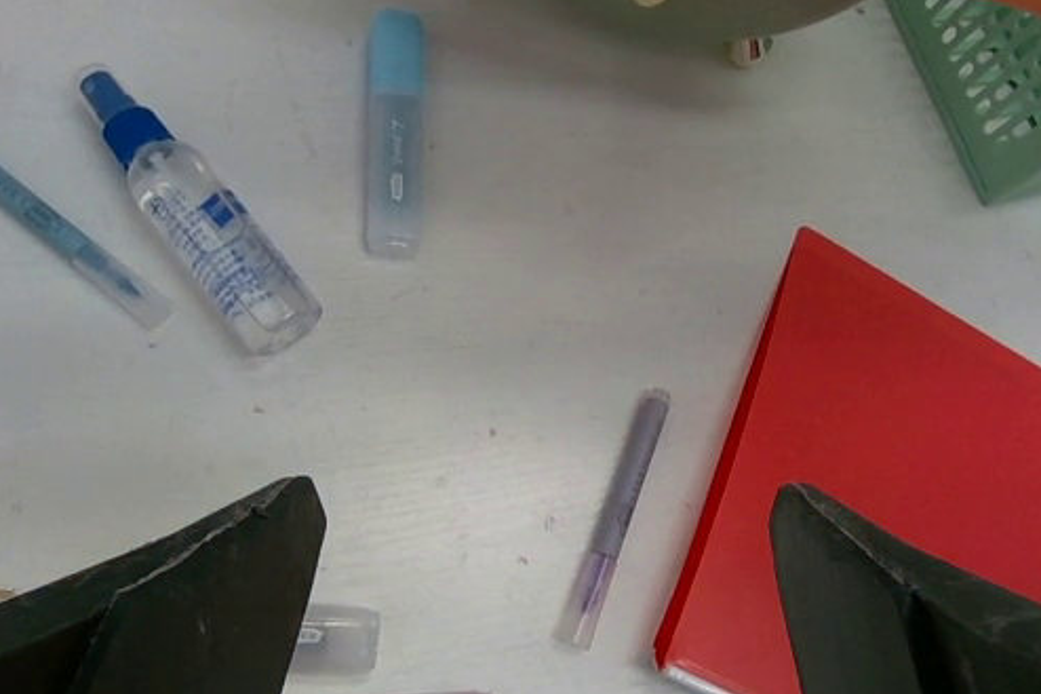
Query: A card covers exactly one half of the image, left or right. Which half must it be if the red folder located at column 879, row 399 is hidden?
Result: Right
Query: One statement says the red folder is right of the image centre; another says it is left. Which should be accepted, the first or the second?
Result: The first
